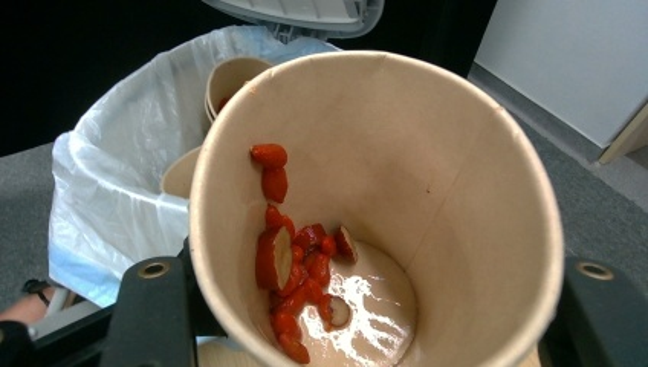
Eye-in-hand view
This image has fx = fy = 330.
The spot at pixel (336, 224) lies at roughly 16.5 cm from the camera.
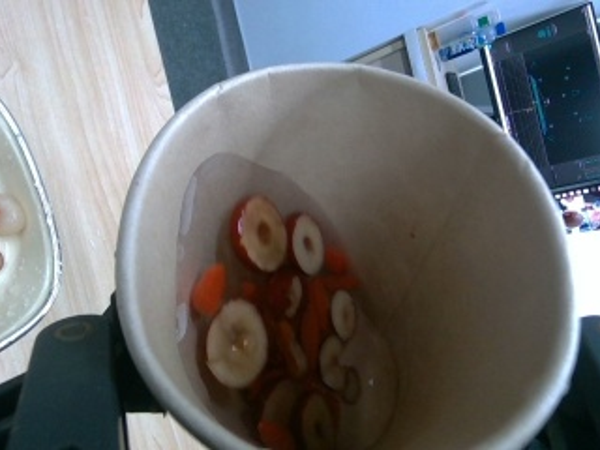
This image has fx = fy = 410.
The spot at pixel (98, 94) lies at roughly 39.6 cm from the camera.
